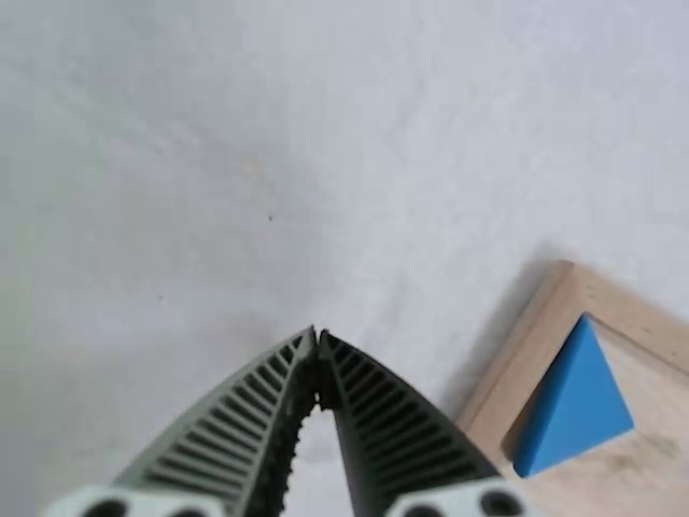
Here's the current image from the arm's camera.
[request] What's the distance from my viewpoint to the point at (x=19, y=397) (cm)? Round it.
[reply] 13 cm
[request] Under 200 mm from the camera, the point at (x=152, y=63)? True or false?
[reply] true
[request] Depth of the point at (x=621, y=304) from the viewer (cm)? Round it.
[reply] 13 cm
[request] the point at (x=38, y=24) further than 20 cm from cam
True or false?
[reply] false
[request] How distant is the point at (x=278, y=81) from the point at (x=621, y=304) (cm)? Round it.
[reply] 11 cm
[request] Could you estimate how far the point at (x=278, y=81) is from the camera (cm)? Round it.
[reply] 13 cm
